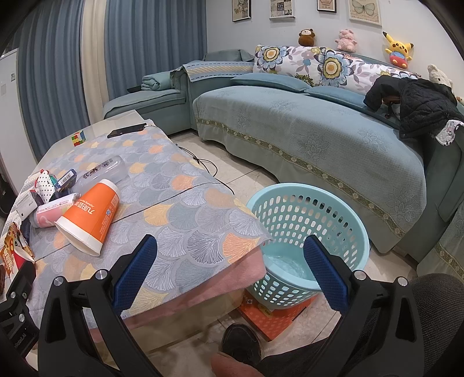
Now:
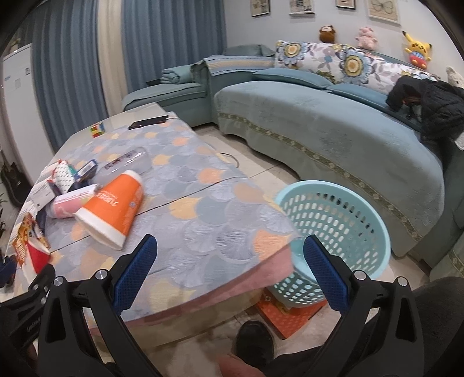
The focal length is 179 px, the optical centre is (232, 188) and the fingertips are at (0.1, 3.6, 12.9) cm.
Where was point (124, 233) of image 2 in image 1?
[101, 240]
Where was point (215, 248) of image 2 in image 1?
[185, 253]
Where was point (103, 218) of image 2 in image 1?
[81, 227]
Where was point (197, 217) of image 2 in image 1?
[169, 223]
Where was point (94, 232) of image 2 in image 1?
[74, 240]
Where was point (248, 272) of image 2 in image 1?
[218, 275]
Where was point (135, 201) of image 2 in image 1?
[111, 209]
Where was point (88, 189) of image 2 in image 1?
[68, 198]
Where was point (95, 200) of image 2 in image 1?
[74, 209]
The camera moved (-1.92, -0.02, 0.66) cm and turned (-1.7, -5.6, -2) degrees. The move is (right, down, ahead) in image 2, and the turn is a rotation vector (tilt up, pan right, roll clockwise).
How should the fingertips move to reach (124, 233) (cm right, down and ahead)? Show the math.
Same point in image 1: (101, 240)
Lens distortion: too large to triangulate
Depth ~ 20.7 cm
Right of the camera ~ -14.7 cm
Down from the camera ~ 6.1 cm
From the fingertips = (right, down, depth) - fingertips = (-14.7, 6.1, 20.7) - (0.1, 3.6, 12.9) = (-14.8, 2.5, 7.8) cm
Between the fingers? no
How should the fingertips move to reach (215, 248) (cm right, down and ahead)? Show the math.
Same point in image 1: (185, 253)
Lens distortion: too large to triangulate
Depth ~ 20.5 cm
Right of the camera ~ -2.0 cm
Down from the camera ~ 7.1 cm
From the fingertips = (right, down, depth) - fingertips = (-2.0, 7.1, 20.5) - (0.1, 3.6, 12.9) = (-2.1, 3.5, 7.6) cm
Between the fingers? no
